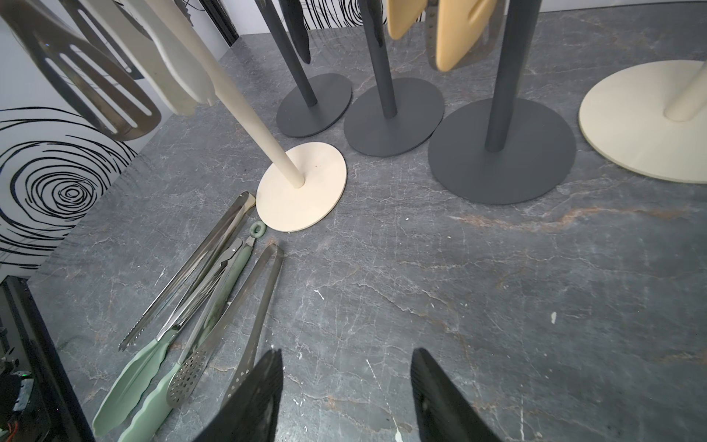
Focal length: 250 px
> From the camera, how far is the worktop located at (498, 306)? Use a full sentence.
The depth of the worktop located at (498, 306) is 0.211 m.
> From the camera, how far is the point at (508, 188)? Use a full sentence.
The depth of the point at (508, 188) is 0.249 m.
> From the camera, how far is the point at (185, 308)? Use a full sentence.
The depth of the point at (185, 308) is 0.297 m.
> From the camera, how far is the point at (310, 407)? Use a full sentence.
The depth of the point at (310, 407) is 0.223 m.
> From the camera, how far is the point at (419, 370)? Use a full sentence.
The depth of the point at (419, 370) is 0.085 m.
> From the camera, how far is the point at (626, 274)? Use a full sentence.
The depth of the point at (626, 274) is 0.193 m.
